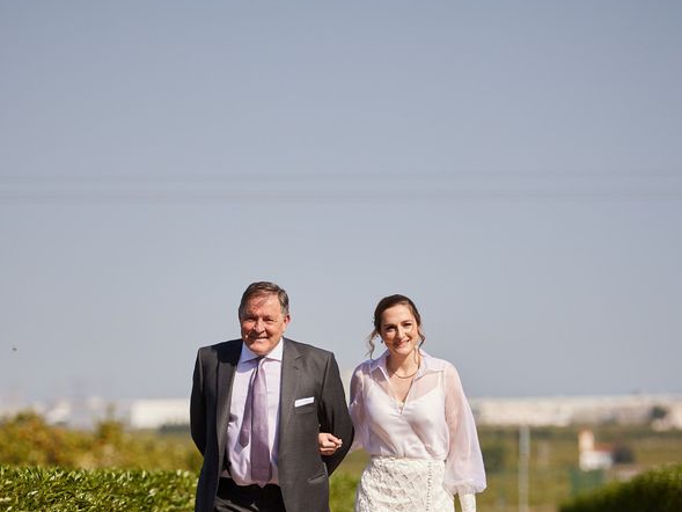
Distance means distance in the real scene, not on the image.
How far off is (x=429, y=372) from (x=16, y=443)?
19.8 meters

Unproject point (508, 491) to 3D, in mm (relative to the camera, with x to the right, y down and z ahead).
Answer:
(8865, 12444, 72686)

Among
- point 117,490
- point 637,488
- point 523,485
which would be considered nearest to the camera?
point 117,490

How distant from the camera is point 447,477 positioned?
8.18 metres

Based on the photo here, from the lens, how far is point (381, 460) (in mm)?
8173

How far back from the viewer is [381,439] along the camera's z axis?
323 inches

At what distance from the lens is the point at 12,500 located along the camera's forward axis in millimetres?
7471

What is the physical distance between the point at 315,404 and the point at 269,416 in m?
0.32

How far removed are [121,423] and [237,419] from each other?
22.4 metres

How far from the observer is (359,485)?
322 inches

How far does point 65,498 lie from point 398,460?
205cm

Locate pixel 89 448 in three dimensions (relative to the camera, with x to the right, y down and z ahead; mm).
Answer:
(-5117, 3927, 27980)

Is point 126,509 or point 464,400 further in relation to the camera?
point 126,509

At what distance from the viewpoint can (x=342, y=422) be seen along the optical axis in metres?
7.93

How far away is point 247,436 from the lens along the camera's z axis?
747 centimetres

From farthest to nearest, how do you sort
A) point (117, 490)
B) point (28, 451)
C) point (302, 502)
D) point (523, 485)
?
point (523, 485) > point (28, 451) > point (117, 490) > point (302, 502)

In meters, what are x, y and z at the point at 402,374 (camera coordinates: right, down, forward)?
(0.37, 0.72, 8.29)

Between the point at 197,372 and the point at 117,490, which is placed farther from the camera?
the point at 117,490

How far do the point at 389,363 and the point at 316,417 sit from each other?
2.72 feet

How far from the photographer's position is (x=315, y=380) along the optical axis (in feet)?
25.2

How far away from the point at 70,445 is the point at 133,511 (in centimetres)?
1799

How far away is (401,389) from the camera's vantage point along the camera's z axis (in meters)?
8.25

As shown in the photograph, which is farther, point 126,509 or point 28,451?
point 28,451
